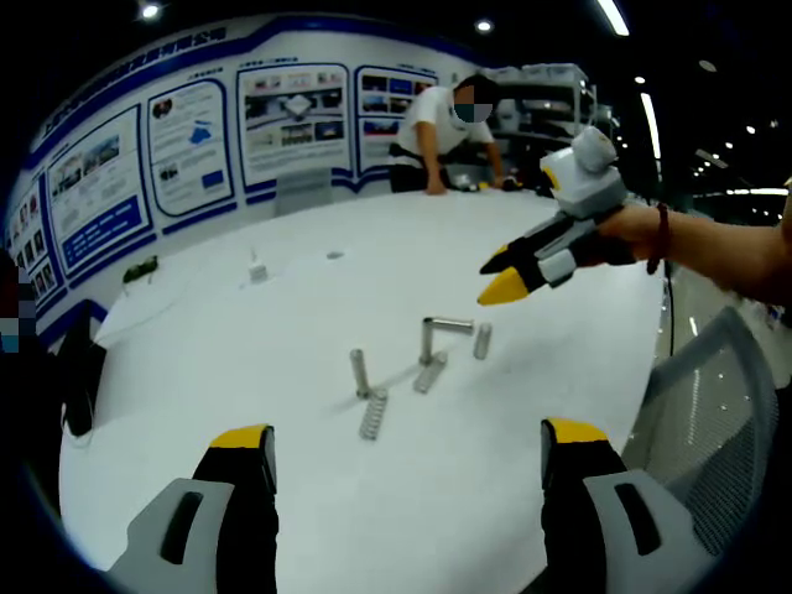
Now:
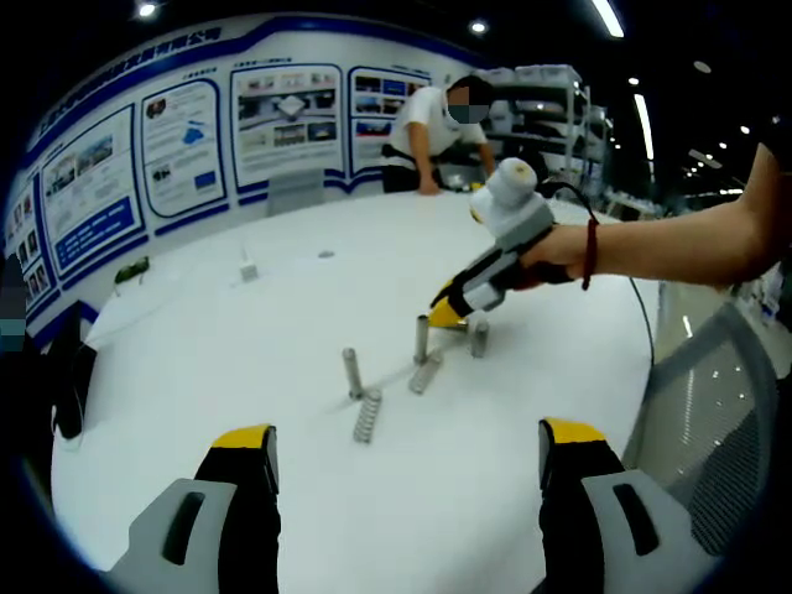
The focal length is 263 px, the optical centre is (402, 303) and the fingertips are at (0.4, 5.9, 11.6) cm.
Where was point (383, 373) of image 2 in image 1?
[389, 373]
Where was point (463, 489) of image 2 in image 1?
[465, 487]
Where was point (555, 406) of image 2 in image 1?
[557, 407]
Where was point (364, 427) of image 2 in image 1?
[370, 425]
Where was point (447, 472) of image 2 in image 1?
[450, 469]
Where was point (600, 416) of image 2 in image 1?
[603, 415]
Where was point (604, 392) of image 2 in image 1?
[607, 393]
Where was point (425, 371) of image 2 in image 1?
[429, 372]
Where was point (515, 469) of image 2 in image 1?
[517, 469]
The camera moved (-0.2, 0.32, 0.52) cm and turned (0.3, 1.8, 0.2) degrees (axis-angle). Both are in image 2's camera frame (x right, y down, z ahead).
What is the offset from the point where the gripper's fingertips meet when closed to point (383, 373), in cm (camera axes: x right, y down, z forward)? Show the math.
In image 1: (389, 373)
Lens distortion: small
Without the rotation = (389, 373) rotated by (-0.3, -1.8, -0.2) degrees = (381, 375)
Parallax in x = 381 − 383 = -2 px, too small to triangulate
Estimated depth ≈ 27.1 cm
Right of the camera ≈ -2.1 cm
Down from the camera ≈ 7.4 cm
Offset = (right, down, depth) − fingertips = (-2.1, 7.4, 27.1) − (0.4, 5.9, 11.6) = (-2.5, 1.5, 15.5) cm
Between the fingers? no
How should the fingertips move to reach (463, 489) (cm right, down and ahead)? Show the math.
In image 1: (465, 487)
Lens distortion: too large to triangulate
Estimated depth ≈ 16.1 cm
Right of the camera ≈ 4.7 cm
Down from the camera ≈ 14.3 cm
Offset = (right, down, depth) − fingertips = (4.7, 14.3, 16.1) − (0.4, 5.9, 11.6) = (4.3, 8.4, 4.5) cm
Between the fingers? no
